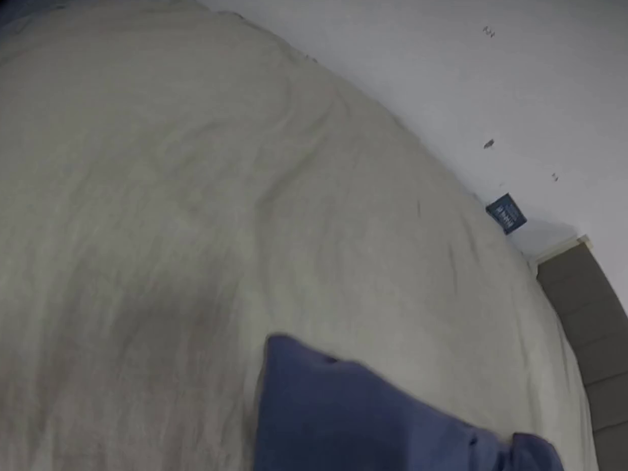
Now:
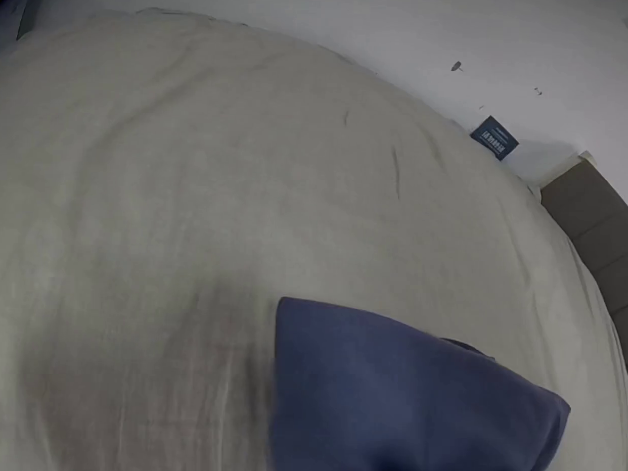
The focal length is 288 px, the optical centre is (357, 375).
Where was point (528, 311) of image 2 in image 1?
[525, 391]
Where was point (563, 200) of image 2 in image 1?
[557, 278]
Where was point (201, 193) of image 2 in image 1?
[356, 290]
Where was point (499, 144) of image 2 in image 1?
[509, 219]
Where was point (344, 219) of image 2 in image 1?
[432, 323]
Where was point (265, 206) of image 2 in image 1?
[393, 309]
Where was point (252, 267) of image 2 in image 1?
[393, 363]
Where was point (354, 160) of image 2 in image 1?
[431, 262]
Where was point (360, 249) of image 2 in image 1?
[441, 350]
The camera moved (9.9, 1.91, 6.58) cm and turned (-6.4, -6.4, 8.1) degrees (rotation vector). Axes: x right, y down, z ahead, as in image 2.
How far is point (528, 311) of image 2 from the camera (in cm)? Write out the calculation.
In image 1: (525, 391)
Lens distortion: too large to triangulate
Estimated depth ≈ 31.6 cm
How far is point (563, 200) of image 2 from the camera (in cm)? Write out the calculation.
In image 1: (557, 278)
Lens distortion: too large to triangulate
Estimated depth ≈ 75.7 cm
